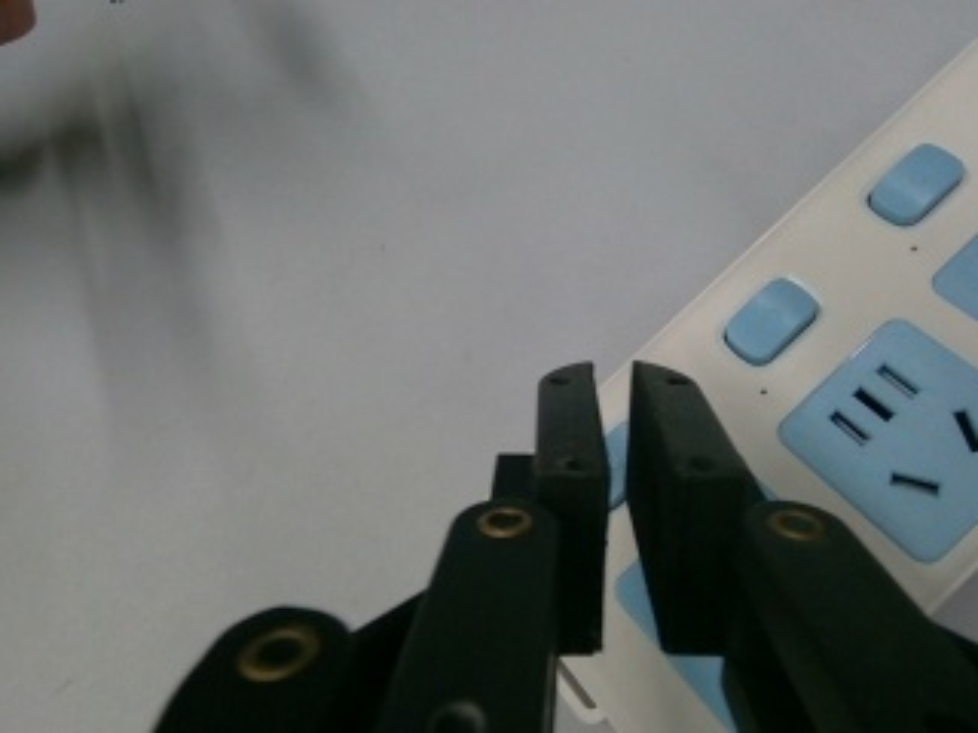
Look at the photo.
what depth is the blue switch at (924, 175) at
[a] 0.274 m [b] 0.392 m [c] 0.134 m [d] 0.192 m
c
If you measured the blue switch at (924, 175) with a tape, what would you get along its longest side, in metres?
0.018 m
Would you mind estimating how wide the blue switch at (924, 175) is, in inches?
0.4 in
